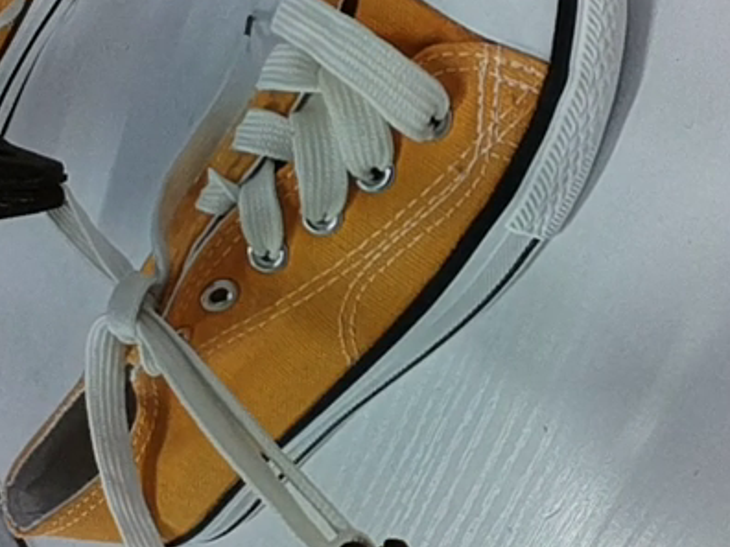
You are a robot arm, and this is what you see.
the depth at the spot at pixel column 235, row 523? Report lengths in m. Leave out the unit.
0.204

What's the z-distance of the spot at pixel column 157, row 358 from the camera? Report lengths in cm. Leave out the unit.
13.0

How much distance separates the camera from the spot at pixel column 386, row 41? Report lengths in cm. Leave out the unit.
13.3

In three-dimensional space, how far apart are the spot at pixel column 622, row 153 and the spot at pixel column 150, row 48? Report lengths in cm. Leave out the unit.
22.3

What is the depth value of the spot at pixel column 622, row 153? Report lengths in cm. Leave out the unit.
14.3

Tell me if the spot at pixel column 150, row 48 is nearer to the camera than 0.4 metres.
yep

